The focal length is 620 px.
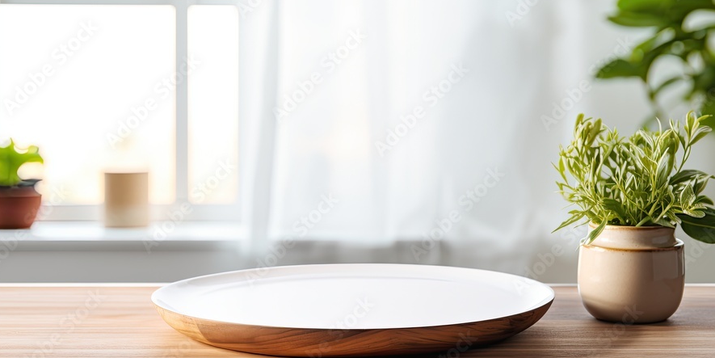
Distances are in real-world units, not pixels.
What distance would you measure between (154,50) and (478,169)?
3.19 feet

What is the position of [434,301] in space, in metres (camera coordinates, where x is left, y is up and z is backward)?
(-0.09, -0.14, -0.69)

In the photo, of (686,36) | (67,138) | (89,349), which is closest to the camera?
(89,349)

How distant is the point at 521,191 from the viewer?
1501 millimetres

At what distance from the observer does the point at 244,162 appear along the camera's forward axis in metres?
1.50

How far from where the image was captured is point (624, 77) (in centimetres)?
150

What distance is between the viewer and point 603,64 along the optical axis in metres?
1.52

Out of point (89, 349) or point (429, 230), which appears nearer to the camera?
point (89, 349)

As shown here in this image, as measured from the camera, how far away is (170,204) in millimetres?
1727

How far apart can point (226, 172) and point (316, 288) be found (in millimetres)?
973

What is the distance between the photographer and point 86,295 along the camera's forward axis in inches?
33.3

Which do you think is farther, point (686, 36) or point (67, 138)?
point (67, 138)

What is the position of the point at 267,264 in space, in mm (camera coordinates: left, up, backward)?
(215, -205, -1495)

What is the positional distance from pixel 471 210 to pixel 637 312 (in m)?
0.83

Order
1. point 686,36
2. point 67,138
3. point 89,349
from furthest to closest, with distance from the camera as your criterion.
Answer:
point 67,138
point 686,36
point 89,349

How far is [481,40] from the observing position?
149cm

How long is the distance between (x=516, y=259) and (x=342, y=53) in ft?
2.13

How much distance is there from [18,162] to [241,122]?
60cm

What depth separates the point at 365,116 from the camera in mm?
1501

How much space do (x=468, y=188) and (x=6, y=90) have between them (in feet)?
4.22

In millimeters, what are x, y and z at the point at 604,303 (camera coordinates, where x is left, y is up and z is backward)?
(-270, -136, -676)

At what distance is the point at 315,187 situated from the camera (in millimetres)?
1494
